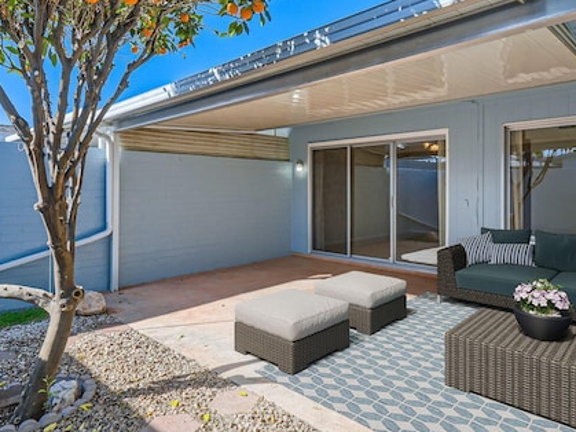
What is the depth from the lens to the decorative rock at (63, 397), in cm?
284.6
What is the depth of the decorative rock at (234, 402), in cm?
289.6
